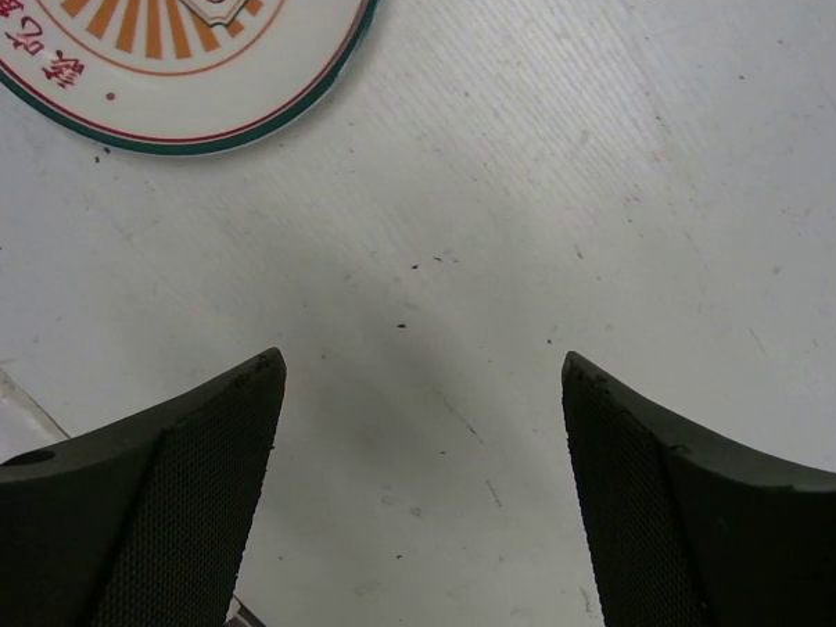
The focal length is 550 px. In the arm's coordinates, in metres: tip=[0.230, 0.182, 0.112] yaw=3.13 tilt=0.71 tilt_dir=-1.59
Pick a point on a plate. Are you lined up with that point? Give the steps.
Plate: pixel (153, 57)
Where the gripper would land if lowered vertically: (430, 298)
Error right in the image ≈ -0.112 m
Error up in the image ≈ 0.102 m
Image right, in the arm's axes = (cos(yaw), sin(yaw)) = (cos(3.13), sin(3.13)) = (-1.000, 0.012)
Image up, in the arm's axes = (-sin(yaw), cos(yaw)) = (-0.012, -1.000)
Move = error right * image right + error up * image up = -0.112 * (-1.000, 0.012) + 0.102 * (-0.012, -1.000) = (0.111, -0.103) m
New position = tip + move = (0.230, 0.182) + (0.111, -0.103) = (0.341, 0.079) m
Distance to move = sqrt(0.111^2 + (-0.103)^2) = 0.151 m
Lined up (within 0.02 m)? 0.151 >= 0.02, so no
